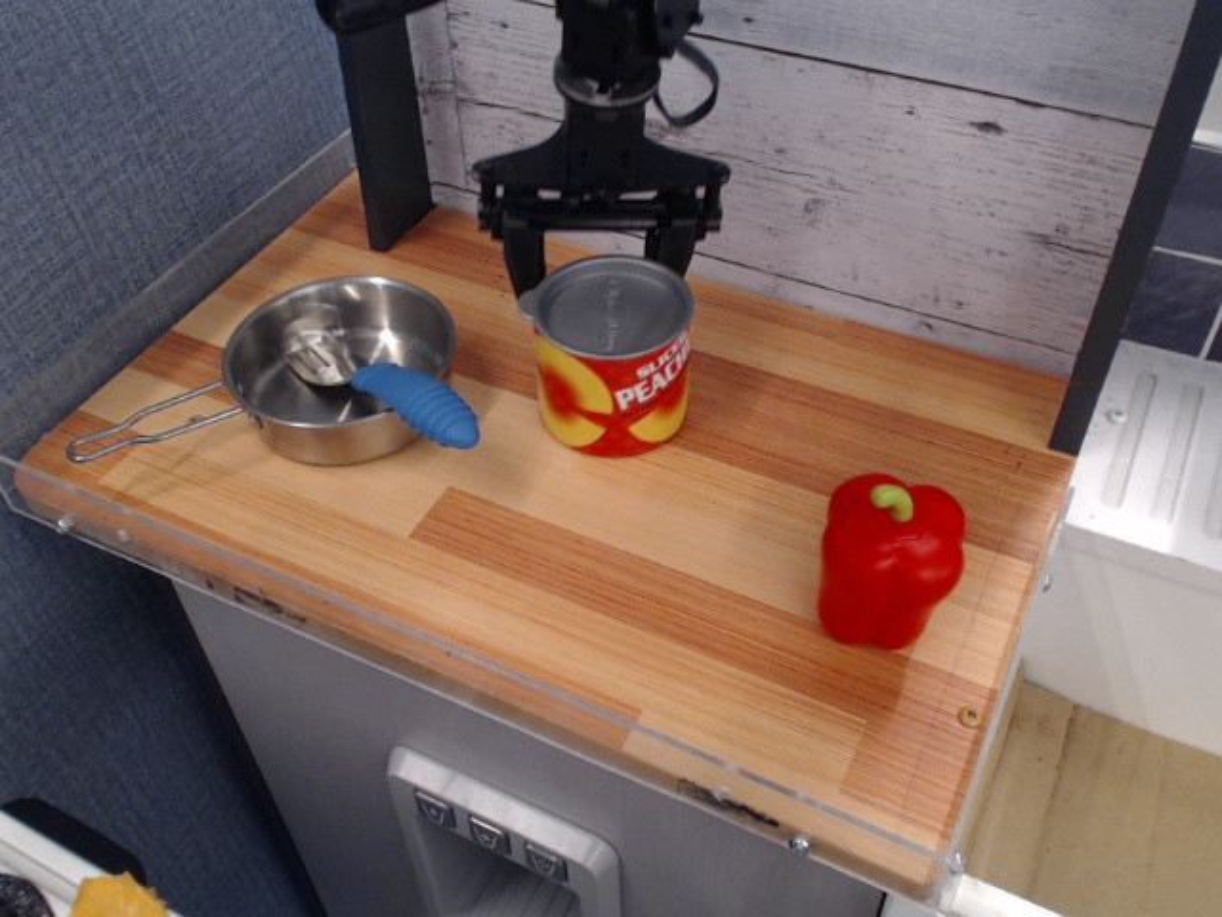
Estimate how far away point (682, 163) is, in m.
0.469
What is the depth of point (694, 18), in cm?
42.7
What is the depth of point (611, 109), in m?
0.419
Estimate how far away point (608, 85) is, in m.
0.420
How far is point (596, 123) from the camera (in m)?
0.434
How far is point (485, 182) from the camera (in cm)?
46.0
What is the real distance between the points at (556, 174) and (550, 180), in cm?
0.4
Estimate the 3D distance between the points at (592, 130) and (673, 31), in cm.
4.7
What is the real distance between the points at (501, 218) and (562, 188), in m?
0.033
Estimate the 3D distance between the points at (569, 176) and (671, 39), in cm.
6.8
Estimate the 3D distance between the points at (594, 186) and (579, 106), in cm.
4.3
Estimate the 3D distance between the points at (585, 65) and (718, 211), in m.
0.091
